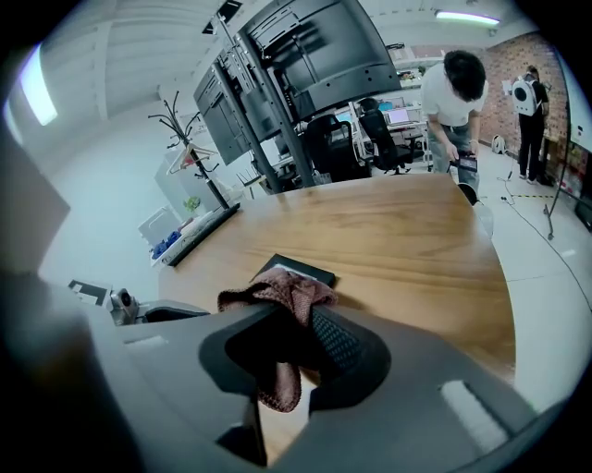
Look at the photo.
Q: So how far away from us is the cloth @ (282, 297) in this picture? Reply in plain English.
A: Relative to the camera, the cloth @ (282, 297) sits at a depth of 9.8 cm.
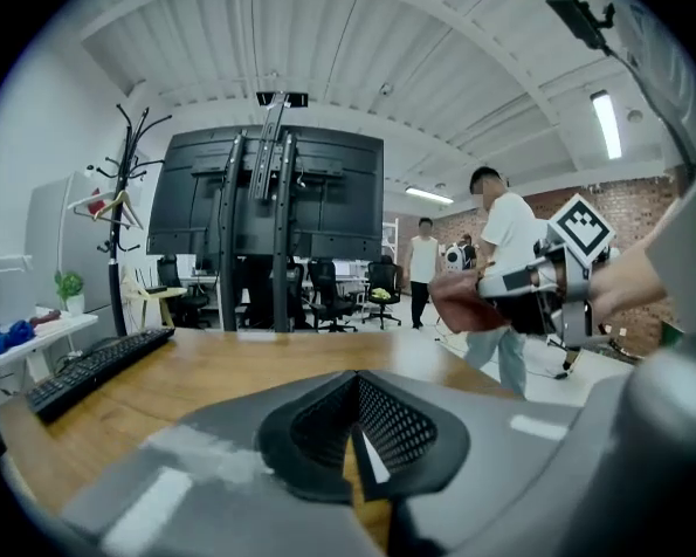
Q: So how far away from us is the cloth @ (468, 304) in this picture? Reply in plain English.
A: Relative to the camera, the cloth @ (468, 304) sits at a depth of 18.2 cm.
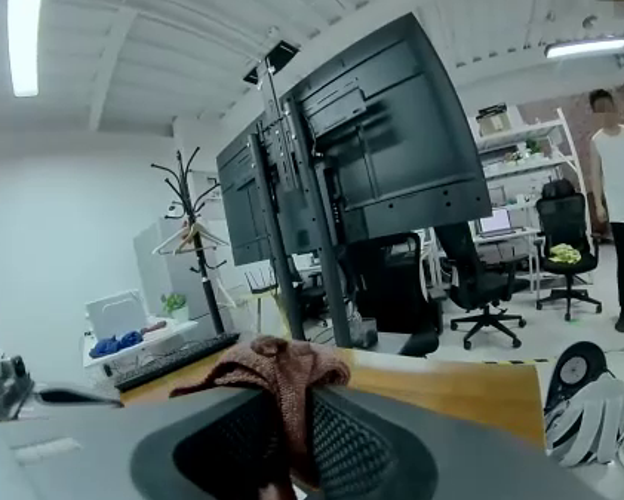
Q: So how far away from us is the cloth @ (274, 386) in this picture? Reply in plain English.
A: Relative to the camera, the cloth @ (274, 386) sits at a depth of 9.0 cm.
